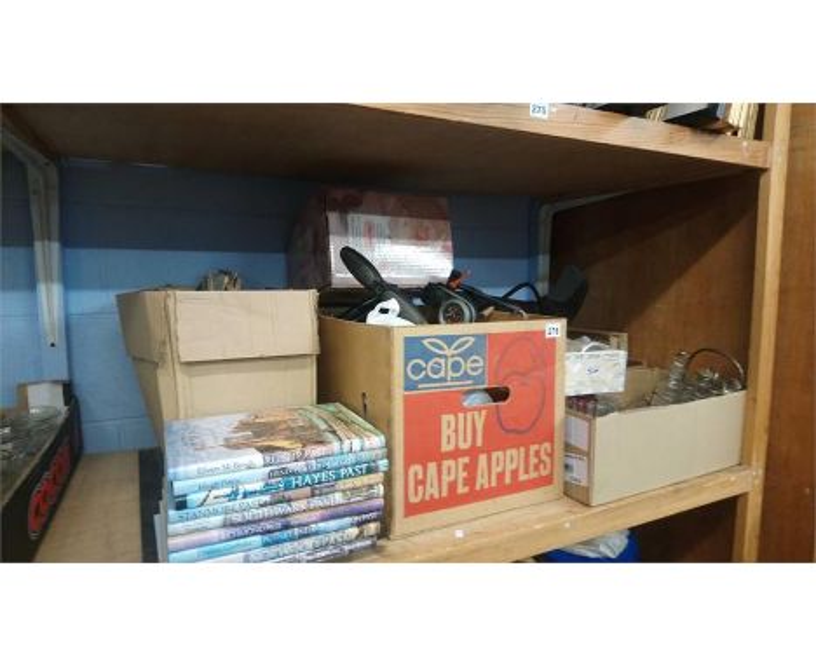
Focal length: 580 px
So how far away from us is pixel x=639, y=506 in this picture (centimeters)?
88.1
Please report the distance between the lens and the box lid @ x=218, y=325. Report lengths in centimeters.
74.6
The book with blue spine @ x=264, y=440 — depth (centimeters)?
67.7
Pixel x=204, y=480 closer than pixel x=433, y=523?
yes
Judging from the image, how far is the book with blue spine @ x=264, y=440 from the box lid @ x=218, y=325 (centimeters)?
17.0
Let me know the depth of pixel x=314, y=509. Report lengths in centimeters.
65.8
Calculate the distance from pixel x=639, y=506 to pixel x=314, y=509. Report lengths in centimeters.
51.2
